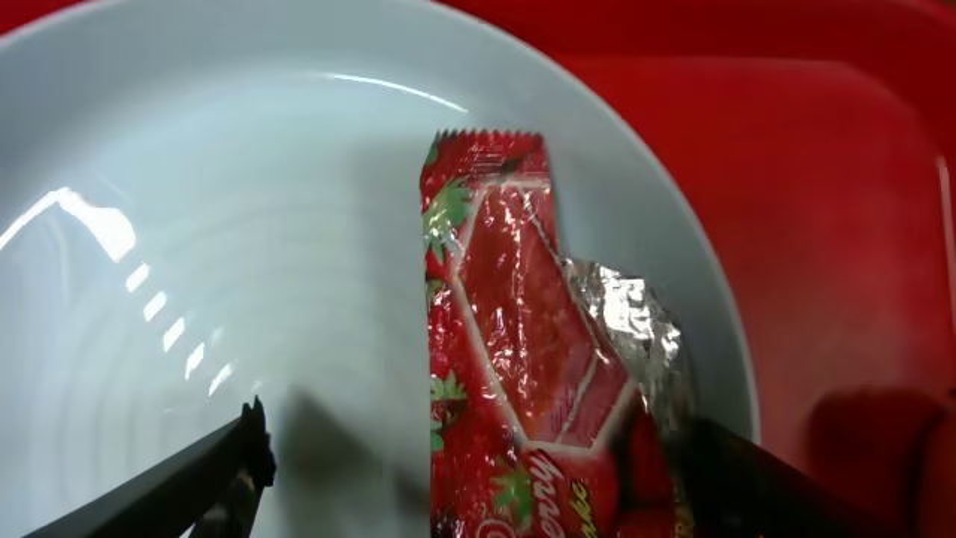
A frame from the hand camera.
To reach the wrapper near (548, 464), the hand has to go right.
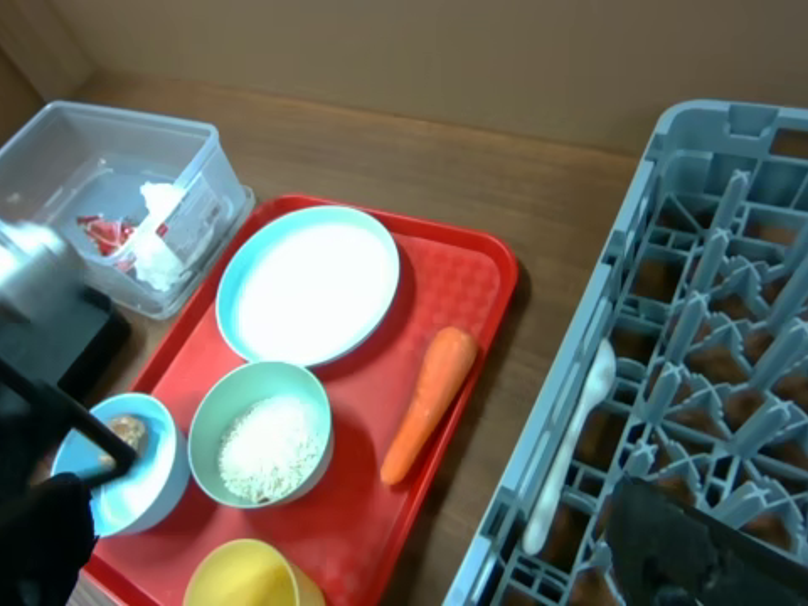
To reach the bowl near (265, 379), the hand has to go left.
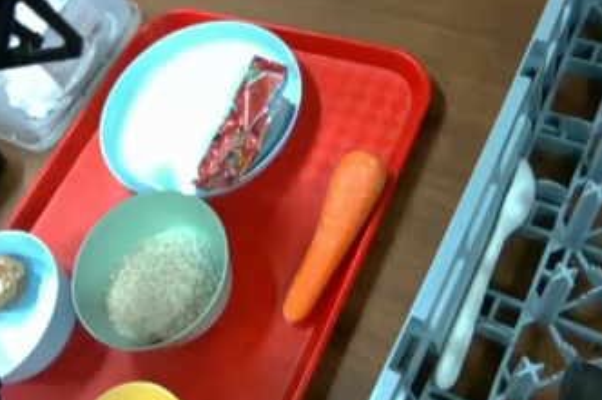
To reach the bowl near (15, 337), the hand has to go left.
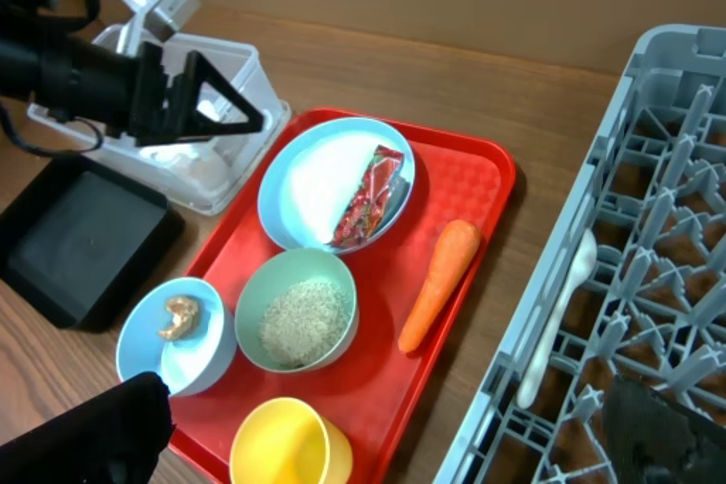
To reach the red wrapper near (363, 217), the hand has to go left.
